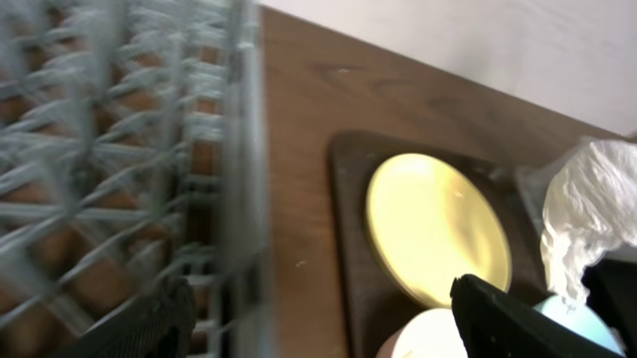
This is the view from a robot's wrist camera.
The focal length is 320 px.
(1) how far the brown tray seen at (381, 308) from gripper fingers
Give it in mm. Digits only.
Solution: 222
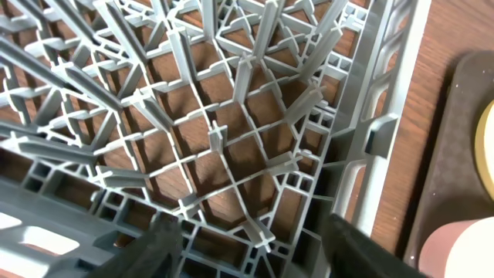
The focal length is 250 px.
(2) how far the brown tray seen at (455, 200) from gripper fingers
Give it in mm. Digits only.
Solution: 281
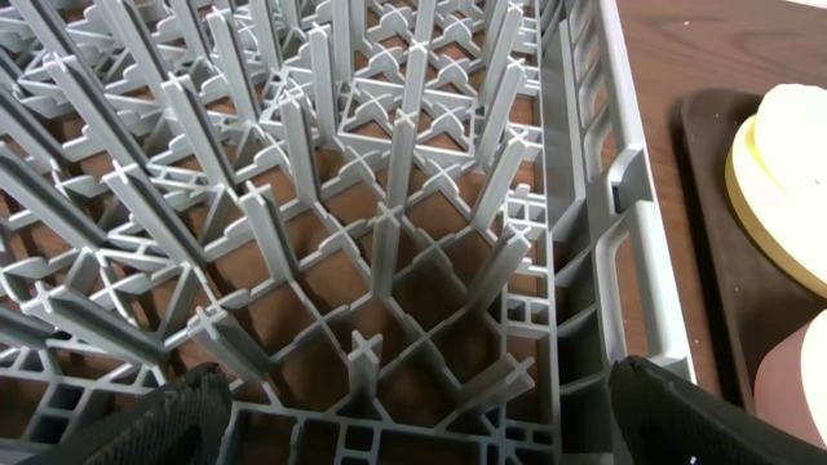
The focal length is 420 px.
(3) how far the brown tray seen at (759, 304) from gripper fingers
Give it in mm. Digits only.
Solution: 282
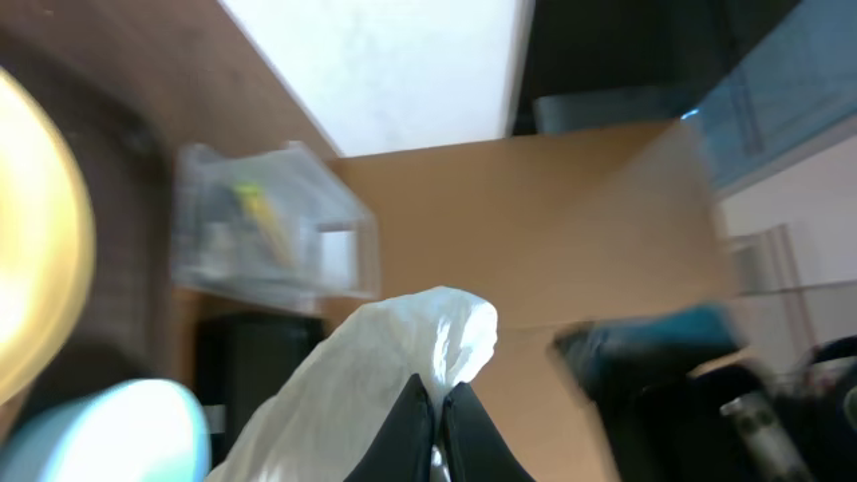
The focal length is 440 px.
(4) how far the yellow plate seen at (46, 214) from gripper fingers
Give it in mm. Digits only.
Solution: 281
